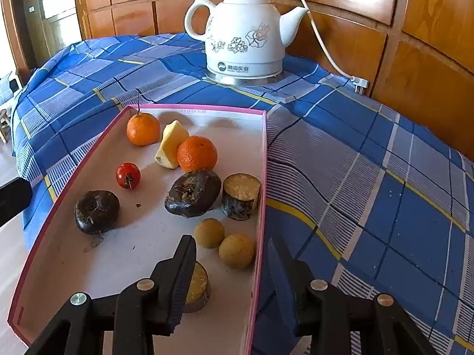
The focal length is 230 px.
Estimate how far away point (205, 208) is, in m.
0.18
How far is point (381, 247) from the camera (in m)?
0.18
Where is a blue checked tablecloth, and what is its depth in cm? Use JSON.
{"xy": [386, 199], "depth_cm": 22.4}
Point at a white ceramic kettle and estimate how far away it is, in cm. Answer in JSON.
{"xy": [248, 35], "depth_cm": 31.5}
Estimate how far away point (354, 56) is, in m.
0.39
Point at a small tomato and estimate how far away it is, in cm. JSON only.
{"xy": [128, 176], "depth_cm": 20.4}
